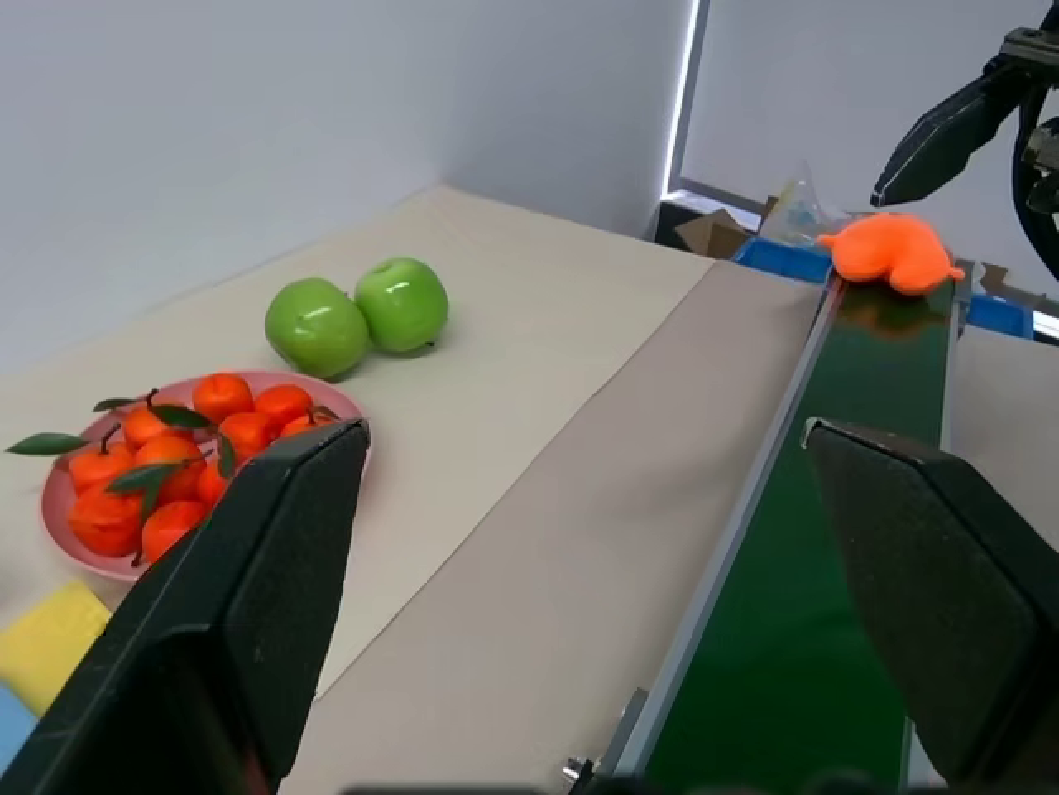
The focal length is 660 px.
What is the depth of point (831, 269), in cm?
56.0
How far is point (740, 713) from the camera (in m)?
0.23
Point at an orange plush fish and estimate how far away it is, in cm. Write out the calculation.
Position in the image: (891, 252)
Endpoints: (843, 279), (938, 235)
Size in the image = √((938 - 843)² + (279 - 235)²) = 105 px
Real size ≈ 8.0 cm
Distance from the camera = focal length · real size / size in the image = 660 · 8.0 / 105 = 50.3 cm
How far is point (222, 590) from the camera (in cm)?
6.1
